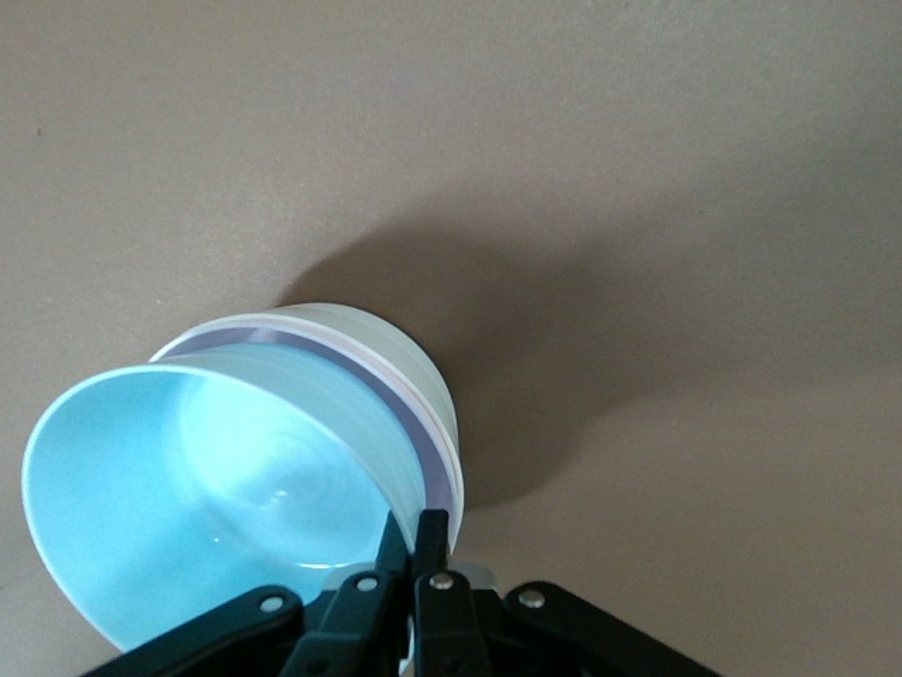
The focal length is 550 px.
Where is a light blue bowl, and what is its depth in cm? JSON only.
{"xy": [199, 478], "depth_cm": 17.3}
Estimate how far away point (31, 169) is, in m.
0.206
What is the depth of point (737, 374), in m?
0.189
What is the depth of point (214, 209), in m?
0.201
